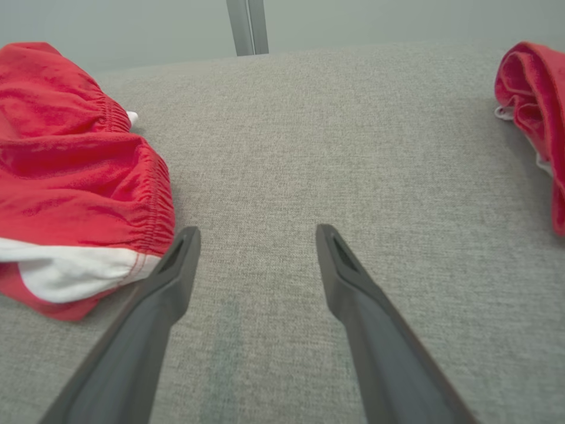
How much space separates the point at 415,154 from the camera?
0.180 m

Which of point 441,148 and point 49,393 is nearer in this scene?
point 49,393

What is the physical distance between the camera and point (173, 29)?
60.8cm

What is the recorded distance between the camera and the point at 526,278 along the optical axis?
5.08 inches

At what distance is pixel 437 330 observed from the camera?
0.118 meters

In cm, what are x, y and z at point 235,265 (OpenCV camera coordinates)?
(-2.3, 2.6, 14.0)

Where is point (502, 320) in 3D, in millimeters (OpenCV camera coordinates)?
(84, 42, 119)

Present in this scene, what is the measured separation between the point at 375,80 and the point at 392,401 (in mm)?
243

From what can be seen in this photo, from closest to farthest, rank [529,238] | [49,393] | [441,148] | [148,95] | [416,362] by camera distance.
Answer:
1. [416,362]
2. [49,393]
3. [529,238]
4. [441,148]
5. [148,95]

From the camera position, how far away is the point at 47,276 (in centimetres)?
10.9

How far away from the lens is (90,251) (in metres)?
0.114

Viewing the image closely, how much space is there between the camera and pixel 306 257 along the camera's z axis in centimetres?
14.0

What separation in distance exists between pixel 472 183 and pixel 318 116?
105 millimetres

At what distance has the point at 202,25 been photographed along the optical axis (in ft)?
1.966

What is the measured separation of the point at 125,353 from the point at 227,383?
0.212 feet

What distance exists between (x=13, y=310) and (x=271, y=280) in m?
0.135

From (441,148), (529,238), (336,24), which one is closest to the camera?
(529,238)

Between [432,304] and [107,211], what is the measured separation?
0.473 ft

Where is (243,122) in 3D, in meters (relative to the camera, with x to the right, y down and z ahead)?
(-0.030, -0.068, 0.219)

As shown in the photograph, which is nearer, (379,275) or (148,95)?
(379,275)

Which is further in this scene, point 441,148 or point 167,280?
point 441,148

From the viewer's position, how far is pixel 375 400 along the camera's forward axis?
0.213 ft

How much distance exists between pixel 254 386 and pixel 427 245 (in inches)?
3.81
